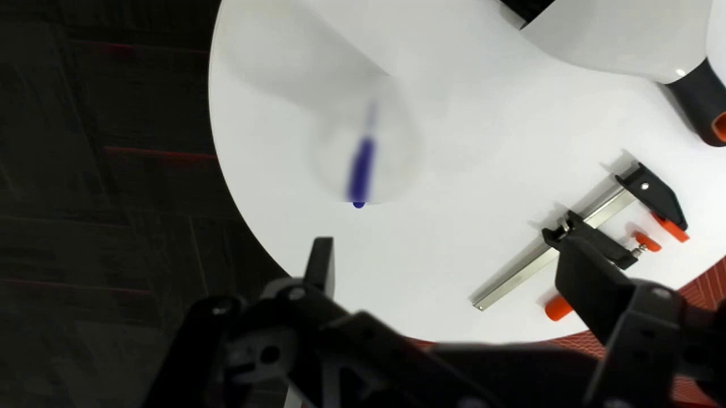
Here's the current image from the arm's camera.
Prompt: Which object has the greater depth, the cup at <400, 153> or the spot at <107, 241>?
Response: The spot at <107, 241>.

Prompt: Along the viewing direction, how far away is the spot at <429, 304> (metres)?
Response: Roughly 0.560 metres.

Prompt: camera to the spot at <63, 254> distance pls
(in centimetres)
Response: Roughly 145.4 centimetres.

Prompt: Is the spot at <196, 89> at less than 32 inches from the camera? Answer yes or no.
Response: No.

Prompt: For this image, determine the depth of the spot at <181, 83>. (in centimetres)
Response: Roughly 108.1 centimetres.

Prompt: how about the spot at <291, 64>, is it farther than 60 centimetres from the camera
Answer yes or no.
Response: No.

